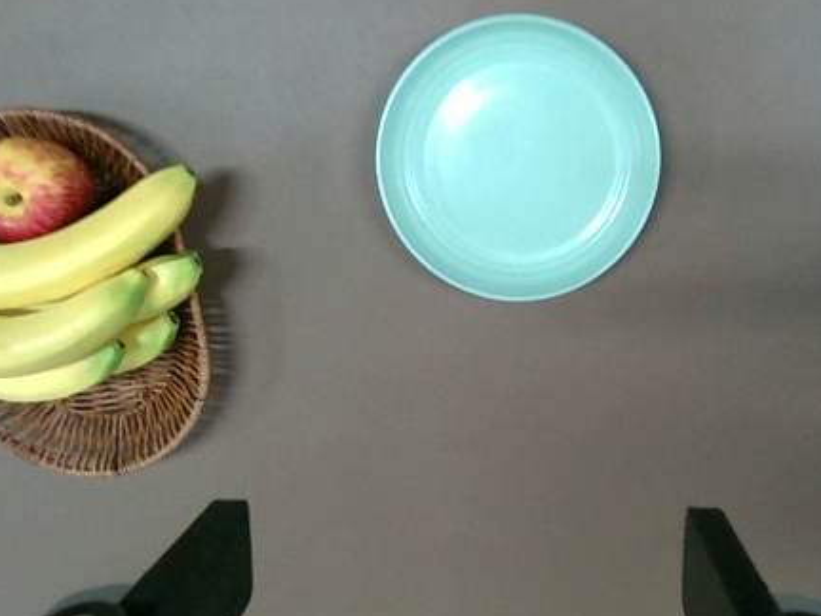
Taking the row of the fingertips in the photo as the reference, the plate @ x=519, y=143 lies above it.
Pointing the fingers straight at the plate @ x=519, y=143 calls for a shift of 0.5 inches to the right and 4.7 inches up.
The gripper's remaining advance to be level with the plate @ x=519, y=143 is 14.8 inches.
